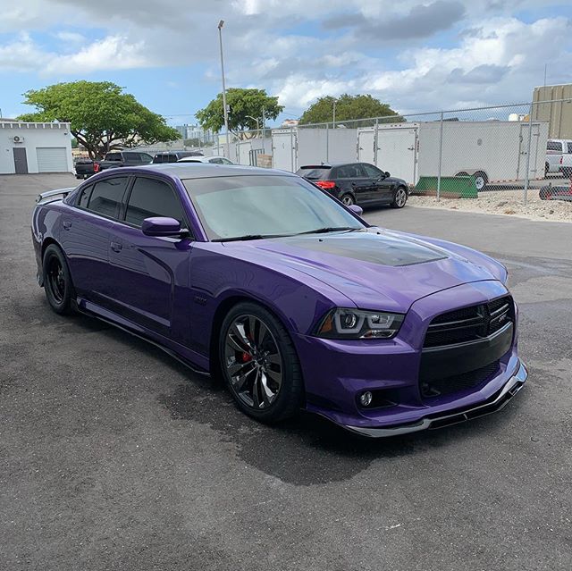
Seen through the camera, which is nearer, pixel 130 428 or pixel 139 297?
pixel 130 428

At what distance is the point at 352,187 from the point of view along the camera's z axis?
16141mm

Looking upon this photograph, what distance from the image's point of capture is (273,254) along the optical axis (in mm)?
3650

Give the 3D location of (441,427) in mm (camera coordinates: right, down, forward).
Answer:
(862, 785, 3240)

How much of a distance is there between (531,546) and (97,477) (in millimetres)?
2068

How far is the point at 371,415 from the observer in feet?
10.2

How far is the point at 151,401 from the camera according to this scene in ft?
12.9

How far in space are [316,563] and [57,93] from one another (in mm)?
65344

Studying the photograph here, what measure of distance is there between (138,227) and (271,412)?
2.00m

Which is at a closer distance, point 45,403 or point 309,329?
point 309,329

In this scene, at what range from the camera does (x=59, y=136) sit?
50.3 m

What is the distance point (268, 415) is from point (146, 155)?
29.0 metres

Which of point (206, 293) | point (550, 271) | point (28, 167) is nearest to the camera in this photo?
point (206, 293)

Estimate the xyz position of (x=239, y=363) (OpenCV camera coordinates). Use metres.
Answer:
(-0.29, 0.49, 3.68)

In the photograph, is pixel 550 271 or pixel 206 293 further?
pixel 550 271

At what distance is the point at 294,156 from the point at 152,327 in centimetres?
2247

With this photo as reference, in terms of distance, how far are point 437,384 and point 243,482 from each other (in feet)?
3.89

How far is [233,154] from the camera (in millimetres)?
37281

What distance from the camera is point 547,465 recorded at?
10.1 feet

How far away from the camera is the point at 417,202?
1906 centimetres

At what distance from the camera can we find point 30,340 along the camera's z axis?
205 inches

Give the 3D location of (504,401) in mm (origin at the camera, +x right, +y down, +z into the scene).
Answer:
(1283, 682, 3443)

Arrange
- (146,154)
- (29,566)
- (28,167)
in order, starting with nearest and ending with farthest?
1. (29,566)
2. (146,154)
3. (28,167)
